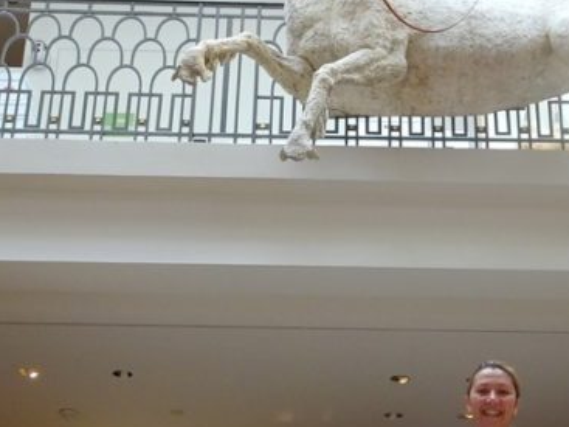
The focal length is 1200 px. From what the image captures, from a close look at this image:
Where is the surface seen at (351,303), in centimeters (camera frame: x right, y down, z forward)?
(48, 65, 865)

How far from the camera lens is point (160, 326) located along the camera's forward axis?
9.14 meters

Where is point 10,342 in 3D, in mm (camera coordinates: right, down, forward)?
(-2088, 1003, 9503)

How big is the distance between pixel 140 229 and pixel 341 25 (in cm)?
187

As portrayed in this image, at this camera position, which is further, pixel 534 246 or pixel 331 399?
pixel 331 399

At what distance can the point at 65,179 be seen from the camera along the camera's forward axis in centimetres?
800

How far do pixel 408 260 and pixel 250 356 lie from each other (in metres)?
2.26

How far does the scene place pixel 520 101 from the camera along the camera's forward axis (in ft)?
25.7

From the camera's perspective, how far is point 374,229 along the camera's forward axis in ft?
26.0

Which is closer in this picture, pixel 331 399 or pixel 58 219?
pixel 58 219

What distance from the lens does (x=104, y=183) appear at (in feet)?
26.3

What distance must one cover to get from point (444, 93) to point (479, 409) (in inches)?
166

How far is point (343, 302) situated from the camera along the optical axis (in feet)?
28.4

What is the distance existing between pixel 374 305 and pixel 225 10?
18.5ft

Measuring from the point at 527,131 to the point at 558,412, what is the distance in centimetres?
329

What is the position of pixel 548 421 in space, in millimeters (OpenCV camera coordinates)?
(2457, 1937, 10902)

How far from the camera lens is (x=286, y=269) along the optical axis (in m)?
7.90

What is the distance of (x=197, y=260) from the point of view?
791 cm

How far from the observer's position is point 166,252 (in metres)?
7.94

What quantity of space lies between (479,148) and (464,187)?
87 centimetres

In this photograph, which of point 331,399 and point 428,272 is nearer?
point 428,272
